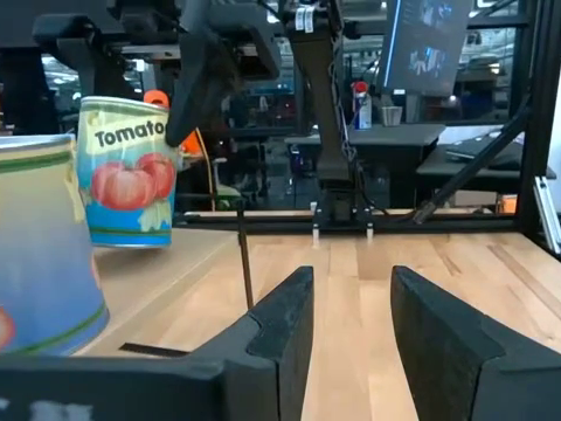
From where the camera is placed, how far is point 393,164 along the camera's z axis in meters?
1.073

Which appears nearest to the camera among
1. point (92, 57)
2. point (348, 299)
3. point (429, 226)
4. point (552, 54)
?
point (92, 57)

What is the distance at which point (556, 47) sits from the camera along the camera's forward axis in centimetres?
58.7

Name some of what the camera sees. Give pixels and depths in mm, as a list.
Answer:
- pale-labelled can (8,257): 165 mm

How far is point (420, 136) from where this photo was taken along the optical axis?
1.165m

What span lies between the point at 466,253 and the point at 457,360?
2.093ft

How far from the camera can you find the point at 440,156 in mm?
1171

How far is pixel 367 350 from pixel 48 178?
0.341 m

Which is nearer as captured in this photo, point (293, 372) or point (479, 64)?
point (293, 372)

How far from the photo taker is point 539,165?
653 millimetres

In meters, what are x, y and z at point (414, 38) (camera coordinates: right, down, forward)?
(0.369, -0.476, 1.013)

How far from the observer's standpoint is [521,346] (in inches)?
2.29

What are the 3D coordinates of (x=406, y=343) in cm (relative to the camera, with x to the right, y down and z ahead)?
(3.0, 3.2, 8.8)

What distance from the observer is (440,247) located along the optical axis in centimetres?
65.9

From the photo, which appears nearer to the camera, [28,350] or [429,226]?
[28,350]

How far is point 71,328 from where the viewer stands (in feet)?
0.614

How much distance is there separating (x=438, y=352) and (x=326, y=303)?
0.444 metres

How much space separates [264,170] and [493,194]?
2.517 m
